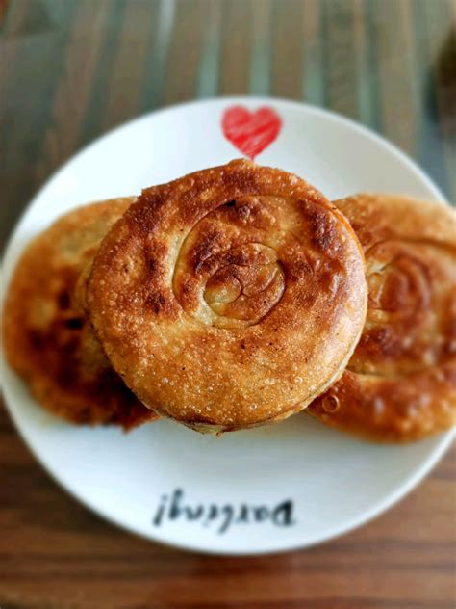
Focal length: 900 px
### Estimate the distance that separates the surface at 141,265 and the crispy browned crust located at 230,296.
1. 12.9cm 2. 6.7cm 3. 3.5cm
3. 3.5cm

### depth from camera for the crispy browned crust located at 230,296
1. 65.8cm 2. 129.5cm 3. 33.4cm
3. 33.4cm

### please estimate depth for the surface at 141,265
1. 22.7cm 2. 33.6cm
2. 33.6cm

### Tell me the distance between the surface at 328,243 and the surface at 212,296.
1. 10.3cm 2. 4.7cm
2. 4.7cm

### Report the depth value at the surface at 328,243.
1. 215.5cm 2. 115.6cm 3. 33.2cm 4. 61.9cm
3. 33.2cm

### From this vantage point, how far off is the surface at 212,296?
1. 33.5cm 2. 67.4cm
1. 33.5cm

